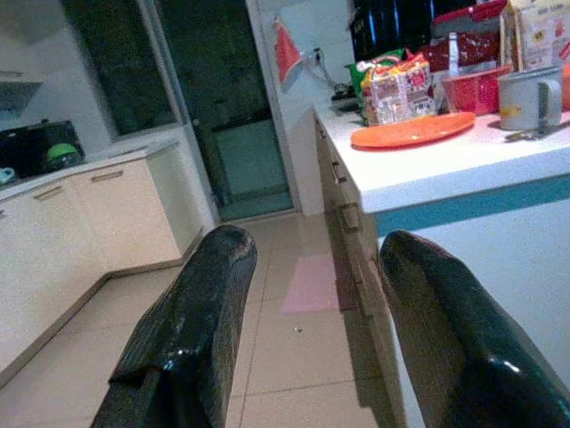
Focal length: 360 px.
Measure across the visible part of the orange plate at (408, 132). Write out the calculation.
Actual span ~ 21.3 cm
Opposite edges: (351, 144), (474, 120)
Span in the image = sqrt((474 - 351)**2 + (144 - 120)**2) = 125 px
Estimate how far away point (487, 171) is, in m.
0.444
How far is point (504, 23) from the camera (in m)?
0.726
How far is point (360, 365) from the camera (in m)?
1.154
